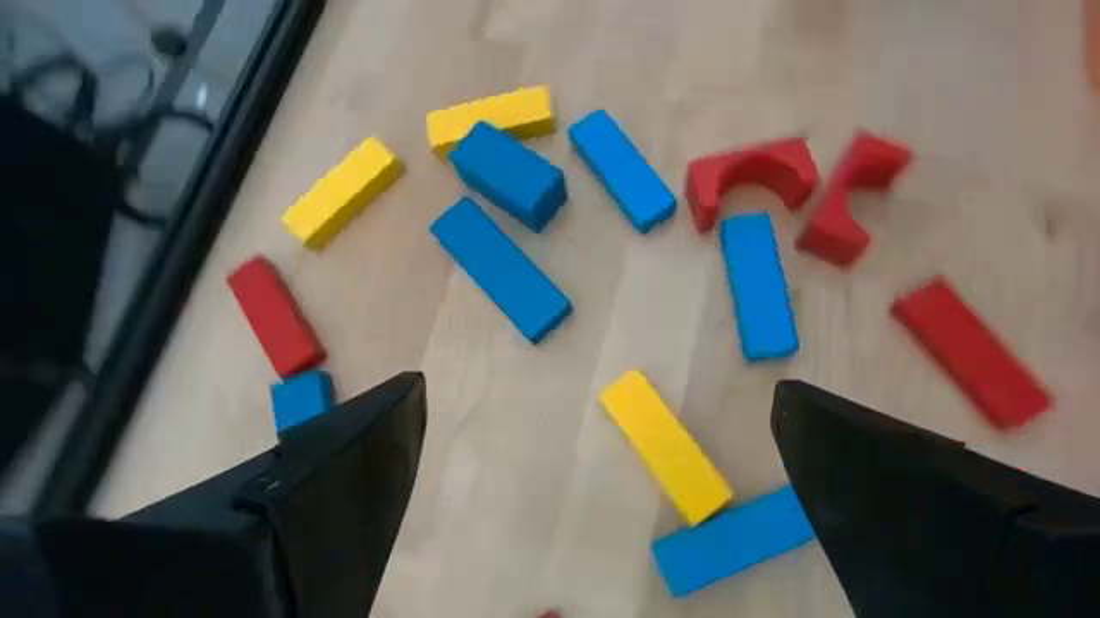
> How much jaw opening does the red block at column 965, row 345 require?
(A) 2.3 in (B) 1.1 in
B
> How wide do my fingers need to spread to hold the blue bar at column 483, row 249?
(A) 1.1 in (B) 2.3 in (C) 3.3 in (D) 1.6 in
A
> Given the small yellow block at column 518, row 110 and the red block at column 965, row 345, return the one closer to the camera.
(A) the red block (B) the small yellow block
A
